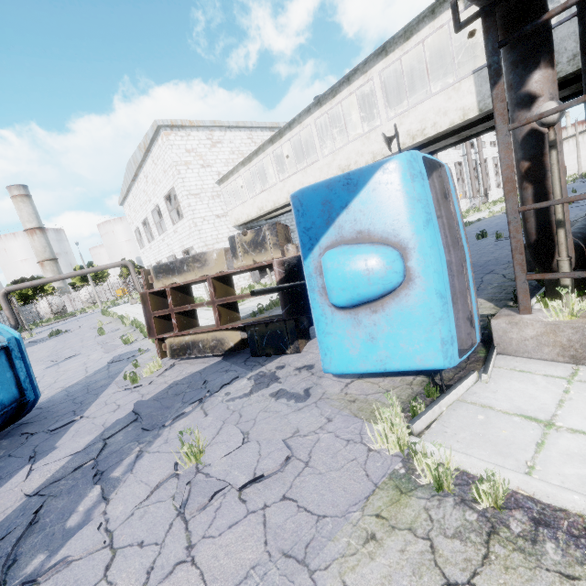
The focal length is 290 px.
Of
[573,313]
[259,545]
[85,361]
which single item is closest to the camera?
[259,545]

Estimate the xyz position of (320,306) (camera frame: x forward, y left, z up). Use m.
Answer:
(4.21, -0.39, -0.19)

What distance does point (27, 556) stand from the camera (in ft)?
10.7

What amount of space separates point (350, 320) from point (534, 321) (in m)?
2.68

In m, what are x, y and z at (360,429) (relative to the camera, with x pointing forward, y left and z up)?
(3.85, -0.89, -1.80)

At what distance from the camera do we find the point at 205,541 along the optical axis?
2887 millimetres

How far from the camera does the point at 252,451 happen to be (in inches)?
154

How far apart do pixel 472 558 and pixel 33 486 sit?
5843mm

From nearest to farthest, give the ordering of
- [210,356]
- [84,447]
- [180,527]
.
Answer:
[180,527]
[84,447]
[210,356]

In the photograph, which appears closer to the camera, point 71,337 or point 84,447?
point 84,447

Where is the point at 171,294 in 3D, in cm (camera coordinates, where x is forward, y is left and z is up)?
(814, 337, -4)

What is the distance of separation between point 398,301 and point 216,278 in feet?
17.1

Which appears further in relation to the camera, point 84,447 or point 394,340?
point 84,447

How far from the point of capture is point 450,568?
2.17 meters

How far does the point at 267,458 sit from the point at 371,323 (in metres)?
2.16

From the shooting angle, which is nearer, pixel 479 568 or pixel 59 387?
pixel 479 568

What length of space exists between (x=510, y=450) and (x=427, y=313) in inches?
62.9

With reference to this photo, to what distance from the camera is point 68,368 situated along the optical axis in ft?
38.3

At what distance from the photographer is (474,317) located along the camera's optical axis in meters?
4.52

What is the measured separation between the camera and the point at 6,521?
3859mm

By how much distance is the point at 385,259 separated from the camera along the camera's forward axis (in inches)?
139

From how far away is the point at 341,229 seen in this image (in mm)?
3943

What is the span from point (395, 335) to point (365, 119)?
44.9 ft
